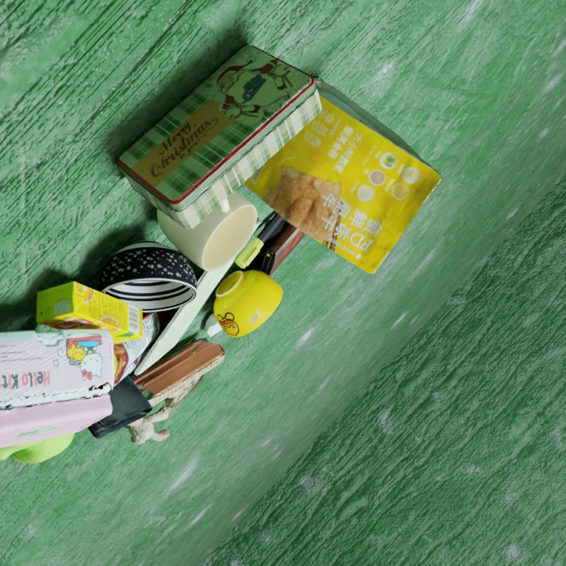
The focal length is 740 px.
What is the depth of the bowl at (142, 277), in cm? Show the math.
Edges: (99, 279), (197, 279)
Real size parallel to the image plane ≈ 12.1 cm
Size in the image = 197 - 99 = 98 px
Distance from the camera = focal length × real size / size in the image = 740 × 12.1 / 98 = 91.4 cm
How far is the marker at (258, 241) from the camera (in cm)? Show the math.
Edges: (280, 215), (239, 269)
Real size parallel to the image plane ≈ 10.5 cm
Size in the image = √((280 - 239)² + (269 - 215)²) = 68 px
Distance from the camera = focal length × real size / size in the image = 740 × 10.5 / 68 = 114.3 cm
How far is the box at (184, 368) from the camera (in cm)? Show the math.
Edges: (149, 393), (222, 347)
Real size parallel to the image plane ≈ 14.1 cm
Size in the image = √((222 - 149)² + (393 - 347)²) = 86 px
Distance from the camera = focal length × real size / size in the image = 740 × 14.1 / 86 = 121.3 cm
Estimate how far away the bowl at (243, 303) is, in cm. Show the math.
Edges: (220, 328), (271, 277)
Real size parallel to the image plane ≈ 11.5 cm
Size in the image = √((271 - 220)² + (328 - 277)²) = 72 px
Distance from the camera = focal length × real size / size in the image = 740 × 11.5 / 72 = 118.2 cm
